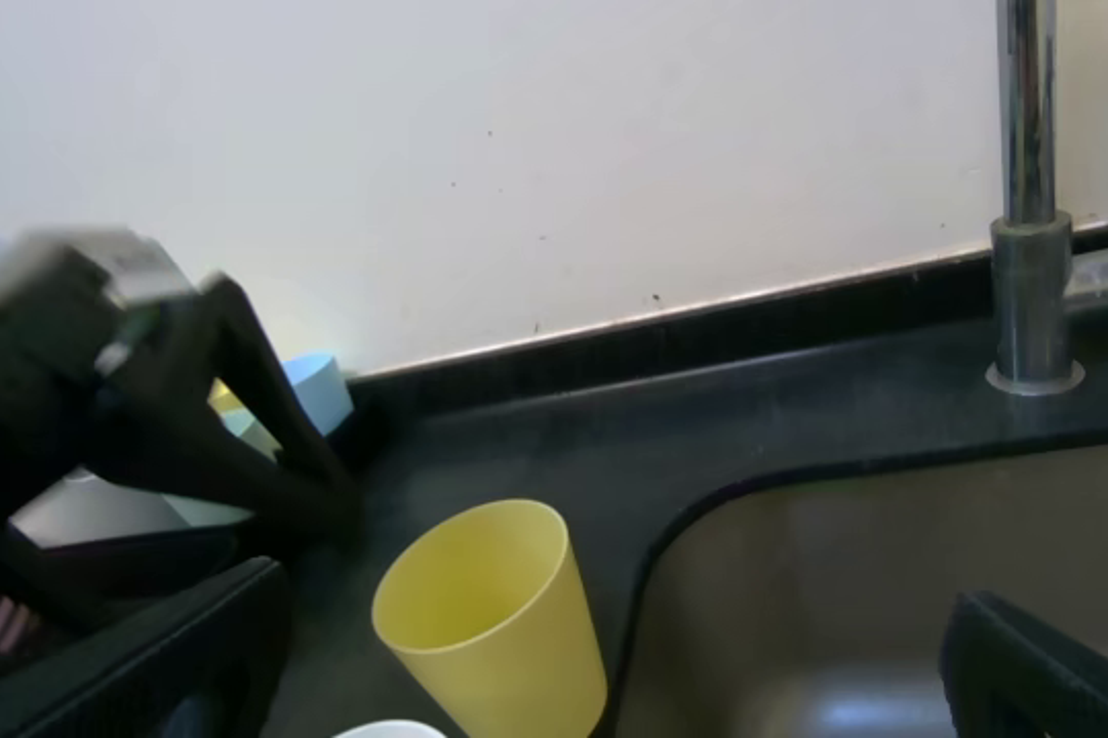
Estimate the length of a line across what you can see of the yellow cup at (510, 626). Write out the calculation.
Physical span: about 6.9 cm
Edge pixels: (397, 656), (588, 607)
Apparent span = sqrt((588 - 397)^2 + (656 - 607)^2) = 197 px
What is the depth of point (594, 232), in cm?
49.2
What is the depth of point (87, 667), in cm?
6.5
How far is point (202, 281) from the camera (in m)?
0.565
